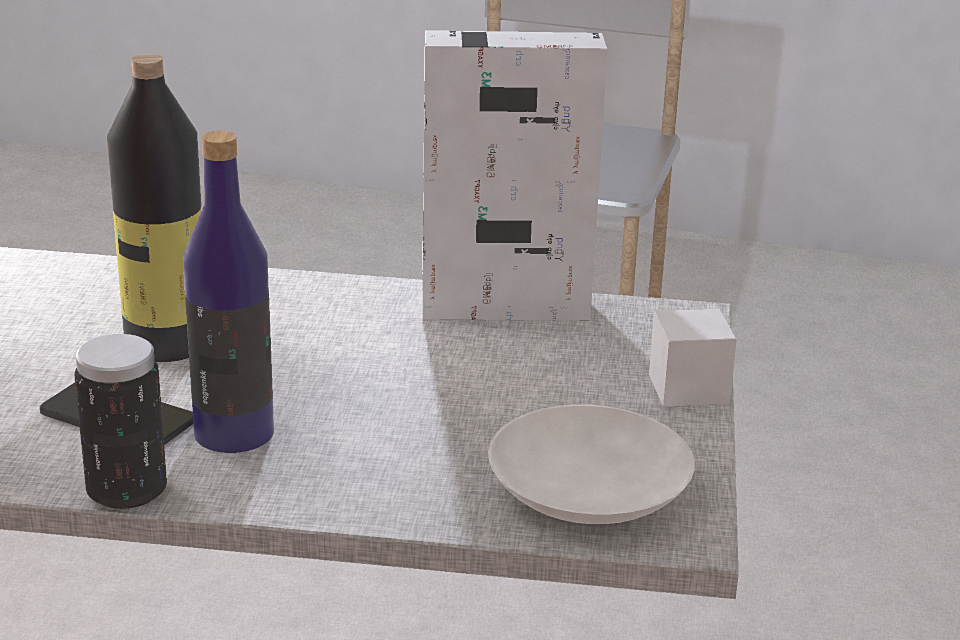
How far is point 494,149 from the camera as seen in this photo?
5.543 feet

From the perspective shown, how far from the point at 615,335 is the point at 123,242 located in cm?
52.8

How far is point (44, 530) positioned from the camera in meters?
1.450

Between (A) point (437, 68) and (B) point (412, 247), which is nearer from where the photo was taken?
(A) point (437, 68)

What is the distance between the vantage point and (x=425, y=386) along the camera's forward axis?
5.404 feet

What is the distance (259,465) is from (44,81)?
10.262ft

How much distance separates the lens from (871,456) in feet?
10.274

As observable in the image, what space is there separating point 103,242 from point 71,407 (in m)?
2.406

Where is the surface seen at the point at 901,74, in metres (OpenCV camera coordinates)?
(0.969, -0.565, 3.742)

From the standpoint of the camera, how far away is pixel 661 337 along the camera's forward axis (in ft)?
5.310

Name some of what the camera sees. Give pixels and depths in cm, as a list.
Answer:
- bottle (227,312): 145.8 cm
- jar (120,421): 139.2 cm

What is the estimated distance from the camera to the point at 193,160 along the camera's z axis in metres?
1.608

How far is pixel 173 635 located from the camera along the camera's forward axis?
8.513ft

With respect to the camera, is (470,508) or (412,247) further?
(412,247)

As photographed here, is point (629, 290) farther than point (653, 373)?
Yes

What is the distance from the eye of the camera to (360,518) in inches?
56.50

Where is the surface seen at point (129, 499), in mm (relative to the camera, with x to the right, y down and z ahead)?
(-308, 158, 1429)

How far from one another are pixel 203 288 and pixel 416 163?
2.758m
